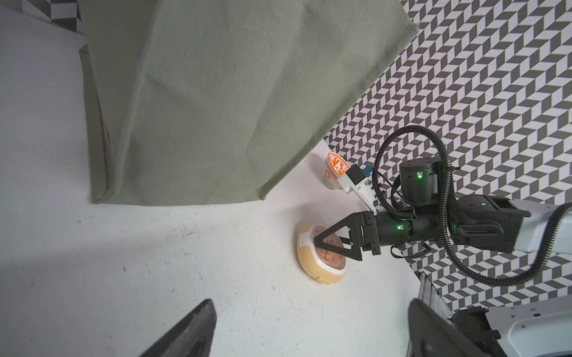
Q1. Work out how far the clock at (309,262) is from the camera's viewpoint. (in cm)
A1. 32.4 cm

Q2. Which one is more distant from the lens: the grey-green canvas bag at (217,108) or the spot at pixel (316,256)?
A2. The spot at pixel (316,256)

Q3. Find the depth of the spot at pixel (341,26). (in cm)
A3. 16.0 cm

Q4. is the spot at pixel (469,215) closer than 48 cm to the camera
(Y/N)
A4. Y

